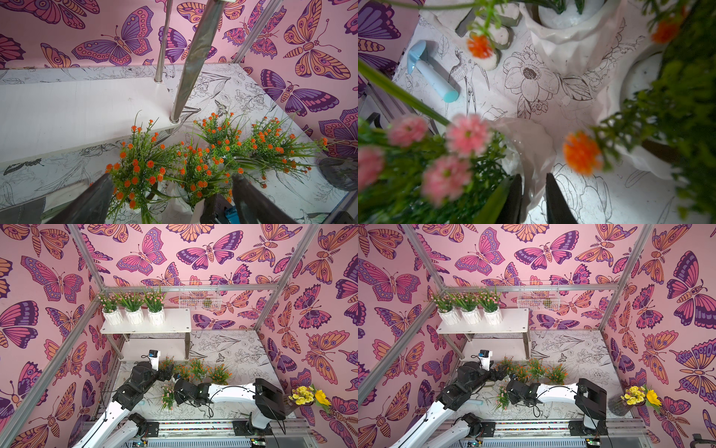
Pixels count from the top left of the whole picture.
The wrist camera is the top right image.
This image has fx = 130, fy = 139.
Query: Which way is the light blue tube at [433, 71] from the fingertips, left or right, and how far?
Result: 7.4 in to the left
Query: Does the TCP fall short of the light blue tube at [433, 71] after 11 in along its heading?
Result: no
